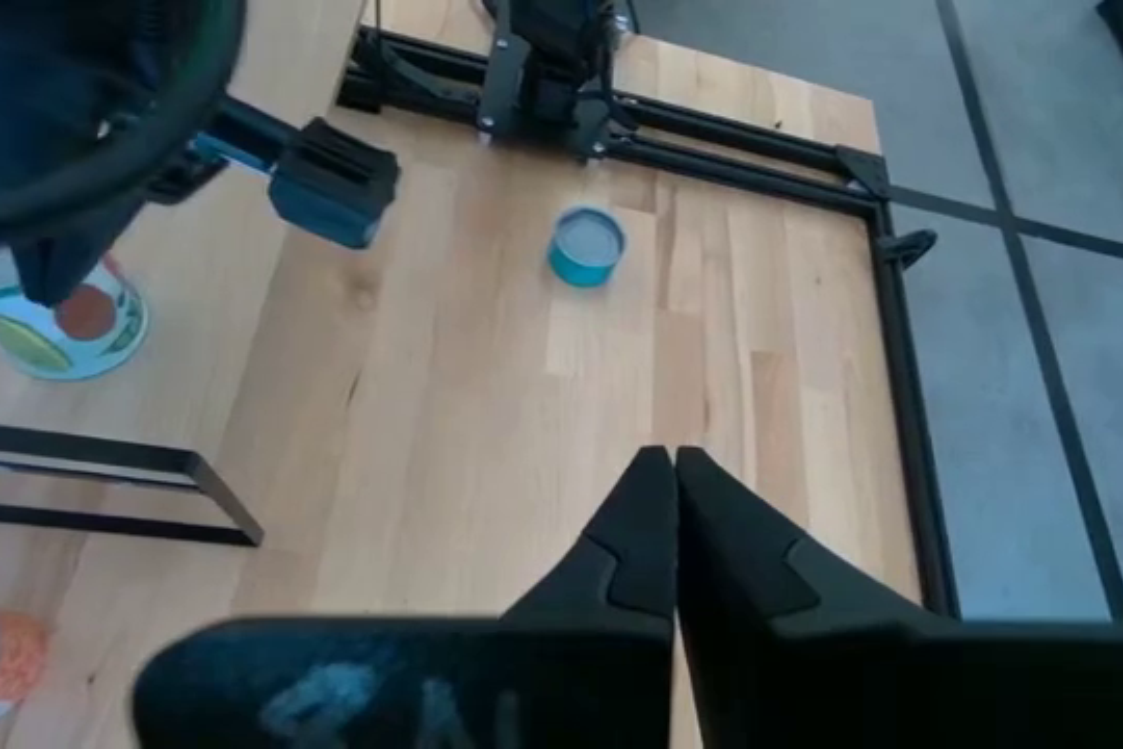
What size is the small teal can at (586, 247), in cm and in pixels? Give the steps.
Actual size ≈ 7.3 cm
Endpoints: (576, 285), (597, 209)
Apparent size = √((597 - 576)² + (285 - 209)²) = 79 px
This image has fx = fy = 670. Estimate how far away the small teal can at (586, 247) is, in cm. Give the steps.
Distance from the camera = focal length · actual size / apparent size = 670 · 7.3 / 79 = 61.9 cm
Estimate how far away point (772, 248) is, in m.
0.683
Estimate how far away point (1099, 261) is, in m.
2.262
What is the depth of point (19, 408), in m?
0.311
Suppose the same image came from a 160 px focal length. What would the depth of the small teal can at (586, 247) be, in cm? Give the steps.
Distance from the camera = focal length · actual size / apparent size = 160 · 7.3 / 79 = 14.8 cm
